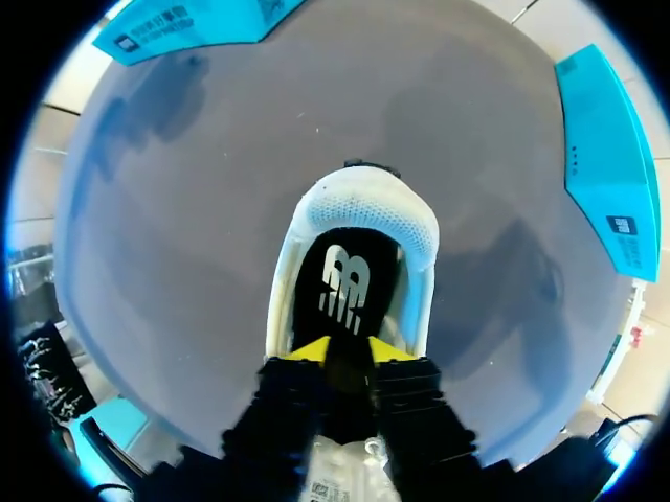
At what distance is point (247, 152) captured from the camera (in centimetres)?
15.7

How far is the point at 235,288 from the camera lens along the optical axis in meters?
0.172

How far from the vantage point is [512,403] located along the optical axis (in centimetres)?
21.5

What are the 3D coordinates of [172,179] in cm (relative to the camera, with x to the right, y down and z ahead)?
(-17.5, -7.7, 15.5)

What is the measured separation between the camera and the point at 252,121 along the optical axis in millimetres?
153

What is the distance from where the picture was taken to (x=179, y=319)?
0.174 metres

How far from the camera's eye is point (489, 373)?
200 millimetres

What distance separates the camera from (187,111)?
14.5cm

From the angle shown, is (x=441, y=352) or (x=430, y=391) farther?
(x=441, y=352)

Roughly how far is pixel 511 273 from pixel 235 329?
27.8 centimetres

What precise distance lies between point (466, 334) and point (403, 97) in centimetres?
23.3

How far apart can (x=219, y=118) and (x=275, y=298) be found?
0.593ft

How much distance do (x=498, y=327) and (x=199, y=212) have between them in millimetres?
320

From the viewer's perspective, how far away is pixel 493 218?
17.4 centimetres

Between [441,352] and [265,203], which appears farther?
[441,352]

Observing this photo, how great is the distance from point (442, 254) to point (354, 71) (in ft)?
0.613

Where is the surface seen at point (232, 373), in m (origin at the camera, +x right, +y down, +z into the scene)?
(-0.123, 0.123, 0.184)

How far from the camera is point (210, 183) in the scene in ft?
0.520

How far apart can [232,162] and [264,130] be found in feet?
0.127

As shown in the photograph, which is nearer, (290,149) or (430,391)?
(430,391)

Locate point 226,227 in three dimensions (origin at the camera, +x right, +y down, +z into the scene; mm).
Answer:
(-104, -25, 165)
